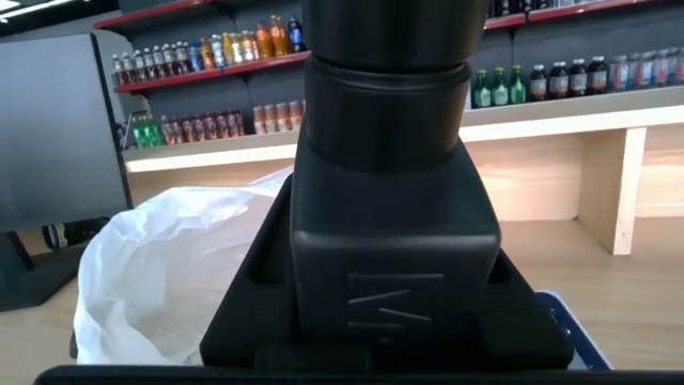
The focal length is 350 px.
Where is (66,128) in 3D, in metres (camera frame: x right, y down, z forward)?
(-0.421, -0.105, 0.544)

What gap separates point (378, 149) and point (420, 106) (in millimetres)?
11

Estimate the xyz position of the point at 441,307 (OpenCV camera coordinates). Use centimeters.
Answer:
(2.0, 2.1, 6.6)

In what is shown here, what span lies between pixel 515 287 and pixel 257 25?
6.631ft

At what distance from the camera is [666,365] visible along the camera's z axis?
282 millimetres

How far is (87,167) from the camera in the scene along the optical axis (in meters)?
0.549

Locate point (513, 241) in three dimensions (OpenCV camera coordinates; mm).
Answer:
(247, 63, 487)

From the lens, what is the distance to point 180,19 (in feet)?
5.966

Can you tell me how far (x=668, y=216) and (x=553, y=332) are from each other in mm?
569

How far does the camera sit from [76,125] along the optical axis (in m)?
0.543

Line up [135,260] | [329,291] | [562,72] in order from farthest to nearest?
[562,72]
[135,260]
[329,291]

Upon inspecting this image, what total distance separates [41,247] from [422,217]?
0.883 meters

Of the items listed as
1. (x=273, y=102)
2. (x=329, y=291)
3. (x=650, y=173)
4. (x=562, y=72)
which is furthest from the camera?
(x=273, y=102)

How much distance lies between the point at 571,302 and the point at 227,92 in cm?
193.0

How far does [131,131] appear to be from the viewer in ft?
5.659

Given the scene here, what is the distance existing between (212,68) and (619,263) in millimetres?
1798

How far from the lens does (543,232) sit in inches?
19.40

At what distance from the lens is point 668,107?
1.173 feet

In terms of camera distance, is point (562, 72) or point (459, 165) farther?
point (562, 72)

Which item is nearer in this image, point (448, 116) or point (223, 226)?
point (448, 116)

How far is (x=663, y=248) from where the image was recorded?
411mm

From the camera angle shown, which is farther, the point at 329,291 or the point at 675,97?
the point at 675,97

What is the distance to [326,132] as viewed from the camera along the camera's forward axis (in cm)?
6.8
